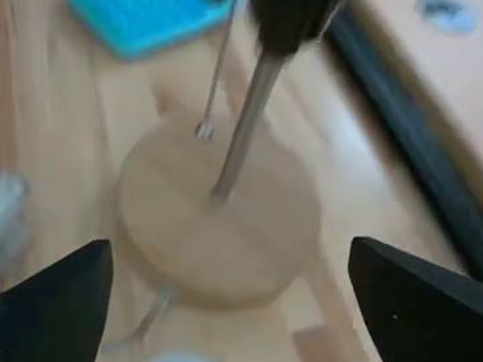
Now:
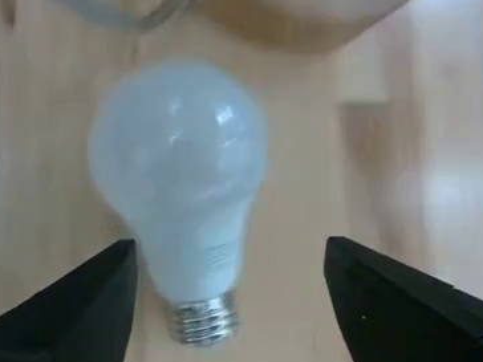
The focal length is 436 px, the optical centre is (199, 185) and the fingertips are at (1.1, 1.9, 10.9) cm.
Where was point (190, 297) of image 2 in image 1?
out of view
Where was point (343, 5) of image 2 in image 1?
[264, 283]
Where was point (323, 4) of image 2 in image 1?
[251, 285]
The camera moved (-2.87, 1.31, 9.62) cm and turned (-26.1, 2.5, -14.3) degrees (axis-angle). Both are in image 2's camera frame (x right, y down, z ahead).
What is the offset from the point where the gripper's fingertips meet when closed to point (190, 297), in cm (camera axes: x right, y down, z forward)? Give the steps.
Same point in image 1: out of view, so can't triangulate
Depth by eye ≈ 14.6 cm
Right of the camera = (x - centre x) · depth / focal length = (190 - 199) · 14.6 / 436 = -0.3 cm
Down from the camera = (y - centre y) · depth / focal length = (297 - 185) · 14.6 / 436 = 3.8 cm
From the fingertips = (right, down, depth) - fingertips = (-0.3, 3.8, 14.6) - (1.1, 1.9, 10.9) = (-1.4, 1.9, 3.7) cm
Between the fingers? no
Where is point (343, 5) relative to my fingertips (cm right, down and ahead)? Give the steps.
Same point in image 1: (264, 283)
Lens distortion: small
Without the rotation = (264, 283) rotated by (26.1, -2.5, 14.3) degrees = (243, 94)
Disparity in x = 243 - 343 = -100 px
Pixels from centre = 243 - 199 = 44 px
Depth = (focal length · move right - pixels from centre · move ahead) / disparity = (436 · (-2.87) - 44 · 9.62) / (-100) = (-1251.32 - 423.28) / (-100) = -1674.6 / (-100) = 16.7 cm
Right of the camera = (x - centre x) · depth / focal length = (343 - 199) · 16.7 / 436 = 5.5 cm
Down from the camera = (y - centre y) · depth / focal length = (5 - 185) · 16.7 / 436 = -6.9 cm
From the fingertips = (right, down, depth) - fingertips = (5.5, -6.9, 16.7) - (1.1, 1.9, 10.9) = (4.4, -8.8, 5.8) cm
Between the fingers? no
